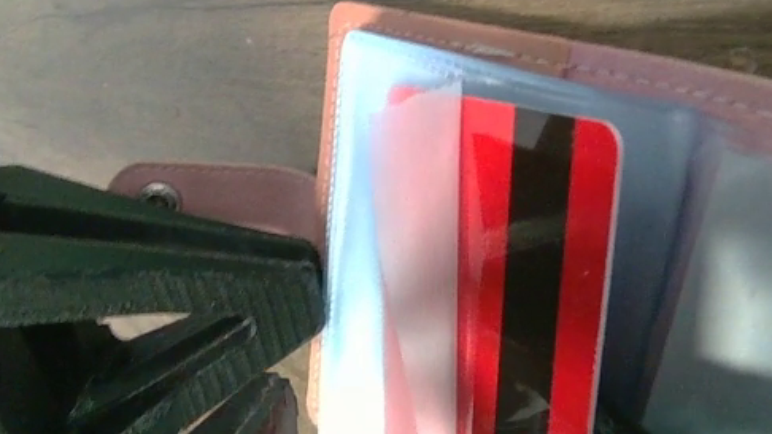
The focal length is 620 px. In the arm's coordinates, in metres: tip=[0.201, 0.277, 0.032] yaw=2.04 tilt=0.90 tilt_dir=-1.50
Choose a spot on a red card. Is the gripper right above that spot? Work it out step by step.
Red card: pixel (536, 285)
Where the gripper would land: (438, 406)
Gap right in the picture ≈ 0.018 m
Gap up in the picture ≈ 0.023 m
Picture right, in the arm's axes = (cos(yaw), sin(yaw)) = (cos(2.04), sin(2.04)) = (-0.452, 0.892)
Picture up, in the arm's axes = (-sin(yaw), cos(yaw)) = (-0.892, -0.452)
Move = gap right × picture right + gap up × picture up = 0.018 × (-0.452, 0.892) + 0.023 × (-0.892, -0.452) = (-0.029, 0.006) m
Goal = tip + move = (0.201, 0.277) + (-0.029, 0.006) = (0.172, 0.283) m
Length of the move = √((-0.029)² + 0.006²) = 0.030 m
Lined up (within 0.02 m)? 0.030 ≥ 0.02, so no
